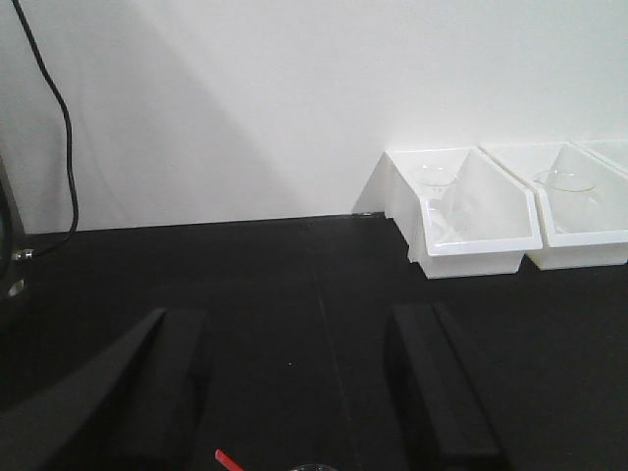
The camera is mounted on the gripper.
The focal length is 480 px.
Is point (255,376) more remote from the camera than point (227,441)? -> Yes.
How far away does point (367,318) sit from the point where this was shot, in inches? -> Approximately 23.5 inches.
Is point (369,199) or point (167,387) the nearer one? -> Point (167,387).
